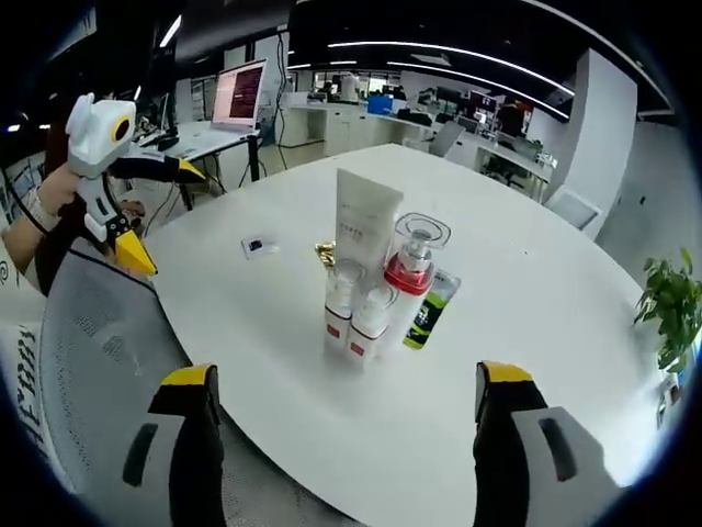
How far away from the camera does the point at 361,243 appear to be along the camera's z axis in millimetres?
186

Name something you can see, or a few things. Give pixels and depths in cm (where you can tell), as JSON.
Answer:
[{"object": "red collar", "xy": [412, 277], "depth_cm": 16.9}, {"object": "gold sachet", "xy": [325, 253], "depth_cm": 38.6}, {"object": "white oval table", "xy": [527, 318], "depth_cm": 29.8}, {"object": "tall white tube", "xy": [363, 223], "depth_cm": 17.8}, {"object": "potted plant", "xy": [669, 307]}, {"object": "dark green sachet", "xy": [429, 310], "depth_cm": 30.4}]

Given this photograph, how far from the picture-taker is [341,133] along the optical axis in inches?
102.39

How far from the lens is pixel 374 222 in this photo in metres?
0.171

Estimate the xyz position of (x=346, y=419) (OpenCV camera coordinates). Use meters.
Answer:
(-0.001, 0.157, 0.196)

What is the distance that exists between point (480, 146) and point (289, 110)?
107.53 inches

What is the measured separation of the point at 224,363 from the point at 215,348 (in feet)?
0.084

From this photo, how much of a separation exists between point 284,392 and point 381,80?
6.094 m

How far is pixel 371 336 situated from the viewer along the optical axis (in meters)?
0.183

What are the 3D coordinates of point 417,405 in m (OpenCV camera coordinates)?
(0.075, 0.153, 0.209)

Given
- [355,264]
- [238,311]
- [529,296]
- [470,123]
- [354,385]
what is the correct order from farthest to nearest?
[470,123]
[529,296]
[238,311]
[354,385]
[355,264]

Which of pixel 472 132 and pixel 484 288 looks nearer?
pixel 484 288

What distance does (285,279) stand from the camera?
33.6 centimetres

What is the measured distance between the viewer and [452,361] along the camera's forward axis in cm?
24.9

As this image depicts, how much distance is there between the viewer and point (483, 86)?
3.428 meters

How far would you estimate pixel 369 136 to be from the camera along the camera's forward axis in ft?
7.890

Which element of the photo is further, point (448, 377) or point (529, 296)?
point (529, 296)

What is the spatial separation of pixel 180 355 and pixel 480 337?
40.5cm
